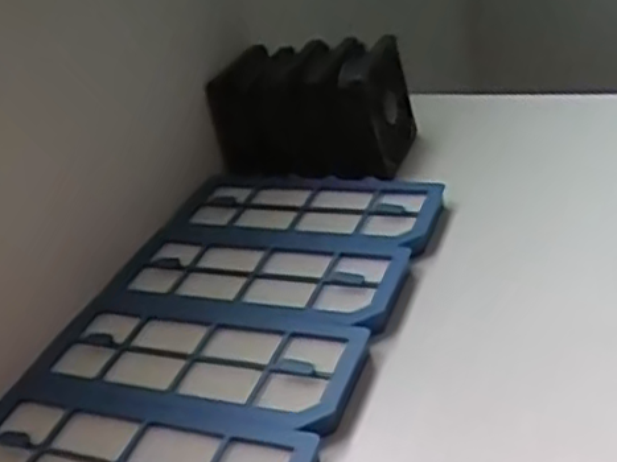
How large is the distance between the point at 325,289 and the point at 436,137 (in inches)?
15.33

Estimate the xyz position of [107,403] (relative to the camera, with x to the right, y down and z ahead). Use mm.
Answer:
(-121, 104, 486)

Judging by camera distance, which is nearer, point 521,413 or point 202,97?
point 202,97

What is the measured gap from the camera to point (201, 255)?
2.012 feet

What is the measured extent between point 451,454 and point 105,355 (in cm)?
69.0

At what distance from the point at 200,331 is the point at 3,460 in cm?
14.2

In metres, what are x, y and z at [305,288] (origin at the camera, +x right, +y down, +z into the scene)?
(-0.002, 0.040, 0.559)

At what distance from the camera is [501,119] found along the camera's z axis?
31.93 inches

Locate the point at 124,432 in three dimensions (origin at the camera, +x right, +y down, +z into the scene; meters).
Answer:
(-0.105, 0.115, 0.462)

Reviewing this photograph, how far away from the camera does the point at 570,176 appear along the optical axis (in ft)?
2.878

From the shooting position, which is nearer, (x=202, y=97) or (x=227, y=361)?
(x=227, y=361)

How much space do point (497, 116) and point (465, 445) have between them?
49.3 centimetres

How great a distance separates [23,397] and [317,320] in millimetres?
188

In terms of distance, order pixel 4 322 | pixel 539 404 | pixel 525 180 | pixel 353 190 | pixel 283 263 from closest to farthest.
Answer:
pixel 4 322 < pixel 283 263 < pixel 353 190 < pixel 525 180 < pixel 539 404

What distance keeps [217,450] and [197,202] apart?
0.940ft

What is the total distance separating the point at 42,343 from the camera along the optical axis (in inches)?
20.79

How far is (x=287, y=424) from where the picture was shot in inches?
17.38

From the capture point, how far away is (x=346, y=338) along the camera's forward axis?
1.640ft

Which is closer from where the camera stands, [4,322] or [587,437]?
[4,322]

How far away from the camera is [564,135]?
2.653 feet

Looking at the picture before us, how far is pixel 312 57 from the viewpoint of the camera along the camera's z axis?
0.680 metres

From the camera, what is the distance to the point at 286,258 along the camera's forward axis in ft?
1.914

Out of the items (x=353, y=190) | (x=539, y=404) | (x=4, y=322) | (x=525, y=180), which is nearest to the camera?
(x=4, y=322)
